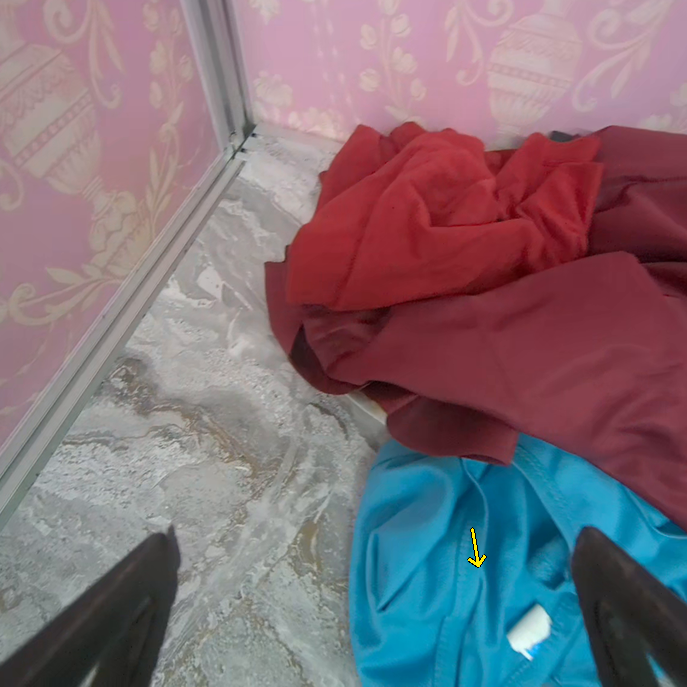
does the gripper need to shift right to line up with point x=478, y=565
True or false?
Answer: true
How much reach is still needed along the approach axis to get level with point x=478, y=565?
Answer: roughly 3.4 inches
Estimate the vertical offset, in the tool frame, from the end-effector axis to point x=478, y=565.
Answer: 5.3 inches down
